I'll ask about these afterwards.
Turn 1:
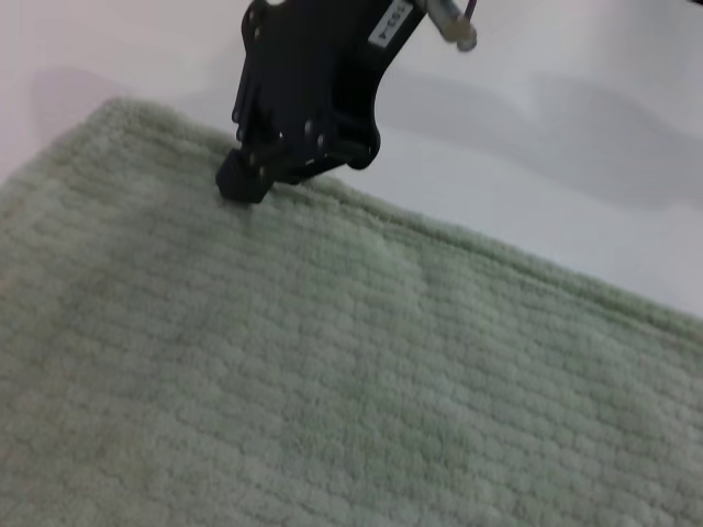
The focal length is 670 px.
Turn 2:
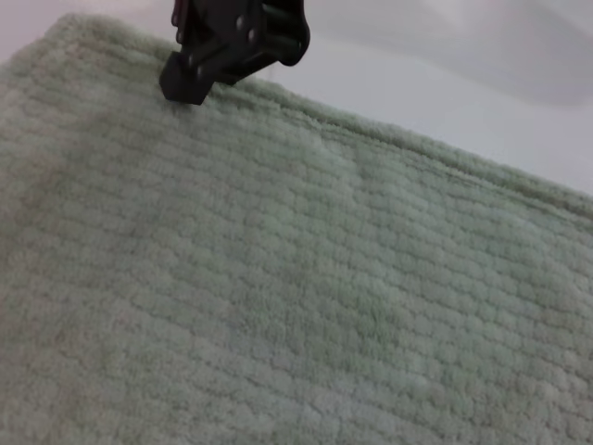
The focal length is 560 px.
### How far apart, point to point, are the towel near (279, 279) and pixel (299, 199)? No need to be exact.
44 millimeters

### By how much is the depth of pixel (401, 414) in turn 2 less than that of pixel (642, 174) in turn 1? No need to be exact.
198 millimeters

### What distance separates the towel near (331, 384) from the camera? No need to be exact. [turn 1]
252 millimeters

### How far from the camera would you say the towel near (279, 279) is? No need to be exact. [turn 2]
231 millimeters

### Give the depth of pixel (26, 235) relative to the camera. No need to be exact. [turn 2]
222 millimeters

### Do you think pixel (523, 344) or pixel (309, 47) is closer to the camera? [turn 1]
Pixel (309, 47)

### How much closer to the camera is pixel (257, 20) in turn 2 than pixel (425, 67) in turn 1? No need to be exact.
225 millimeters

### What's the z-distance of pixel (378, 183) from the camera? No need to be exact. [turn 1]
346 millimeters

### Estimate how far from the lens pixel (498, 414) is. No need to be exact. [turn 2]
214 millimeters

